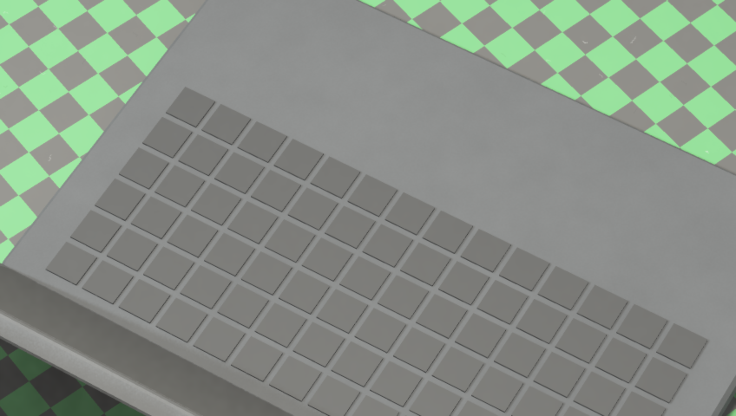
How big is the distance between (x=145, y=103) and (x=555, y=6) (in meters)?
0.196

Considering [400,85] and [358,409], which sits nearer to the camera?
[358,409]

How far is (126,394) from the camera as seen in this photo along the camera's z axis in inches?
38.50

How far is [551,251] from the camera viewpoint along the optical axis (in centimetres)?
119.3

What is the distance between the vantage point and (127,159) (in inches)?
48.27

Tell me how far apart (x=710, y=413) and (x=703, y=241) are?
0.277 feet

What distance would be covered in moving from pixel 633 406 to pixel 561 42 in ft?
0.654

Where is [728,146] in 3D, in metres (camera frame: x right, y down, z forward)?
(0.161, -0.028, 1.235)

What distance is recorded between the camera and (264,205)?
1210mm

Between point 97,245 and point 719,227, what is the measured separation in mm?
270

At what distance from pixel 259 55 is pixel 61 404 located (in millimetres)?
191

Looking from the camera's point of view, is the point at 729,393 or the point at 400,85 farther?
the point at 400,85

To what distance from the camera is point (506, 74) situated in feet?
4.084

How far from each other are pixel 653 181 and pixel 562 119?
2.02 inches

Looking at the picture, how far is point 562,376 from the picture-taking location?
45.62 inches

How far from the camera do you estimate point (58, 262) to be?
1.197 m

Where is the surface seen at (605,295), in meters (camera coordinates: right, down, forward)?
(0.101, 0.037, 1.180)

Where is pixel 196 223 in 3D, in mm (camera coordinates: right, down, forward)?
(-75, 7, 1205)

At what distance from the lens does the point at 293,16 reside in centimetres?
126.6

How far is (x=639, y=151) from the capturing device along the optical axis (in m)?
1.220
